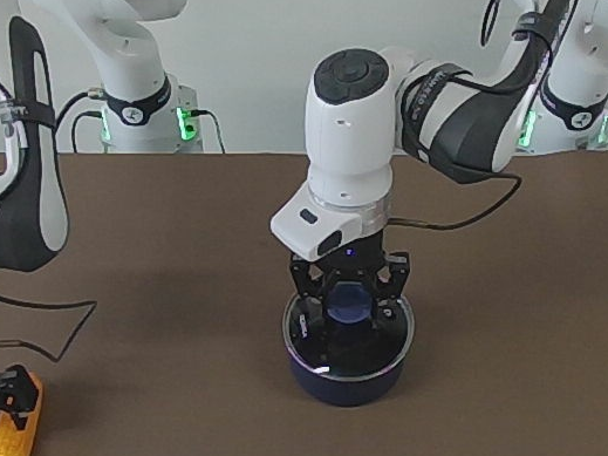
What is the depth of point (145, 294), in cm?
106.8
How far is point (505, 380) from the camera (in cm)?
99.1
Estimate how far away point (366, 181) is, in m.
0.70
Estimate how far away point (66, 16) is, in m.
1.14
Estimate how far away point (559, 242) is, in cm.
113.8
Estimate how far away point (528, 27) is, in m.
0.70
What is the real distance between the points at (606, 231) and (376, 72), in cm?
63.8
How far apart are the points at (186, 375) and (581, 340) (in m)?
0.56
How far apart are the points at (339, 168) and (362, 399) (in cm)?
37.6
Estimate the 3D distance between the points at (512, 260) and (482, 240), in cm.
5.8
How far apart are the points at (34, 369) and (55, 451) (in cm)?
13.3
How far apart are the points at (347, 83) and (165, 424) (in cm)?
53.0
